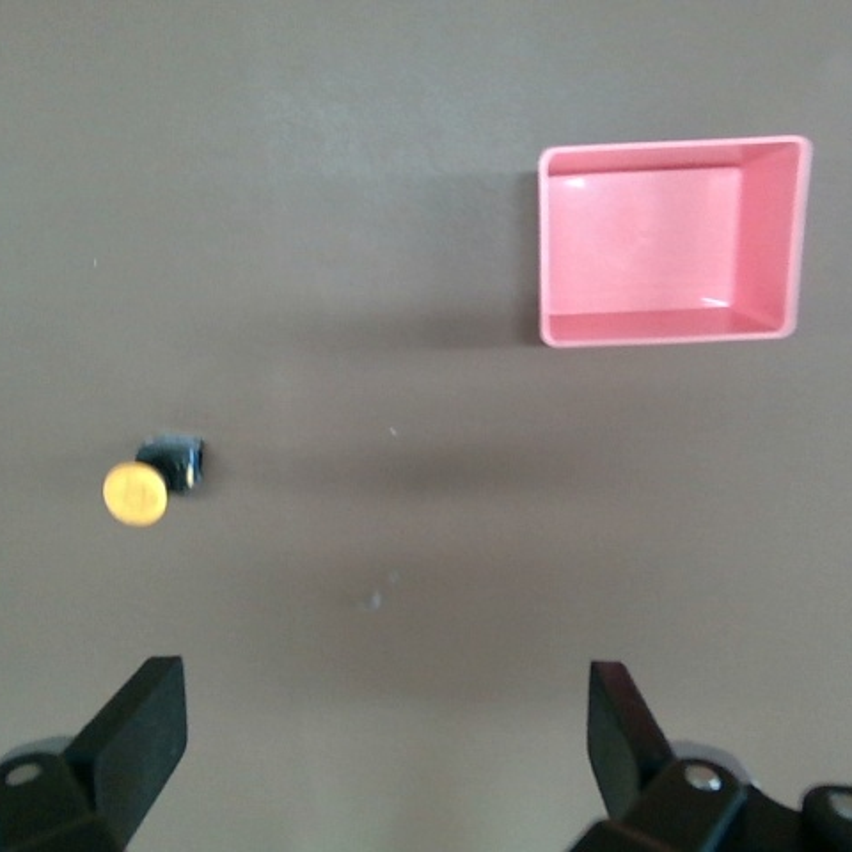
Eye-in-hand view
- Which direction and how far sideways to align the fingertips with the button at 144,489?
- left 0.168 metres
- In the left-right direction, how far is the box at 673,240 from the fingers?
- right 0.168 metres
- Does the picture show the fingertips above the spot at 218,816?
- yes
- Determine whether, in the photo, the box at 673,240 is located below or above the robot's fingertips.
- above
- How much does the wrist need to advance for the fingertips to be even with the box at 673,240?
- about 0.304 metres
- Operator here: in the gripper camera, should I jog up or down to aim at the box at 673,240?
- up
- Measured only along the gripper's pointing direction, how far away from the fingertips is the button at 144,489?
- about 0.259 metres
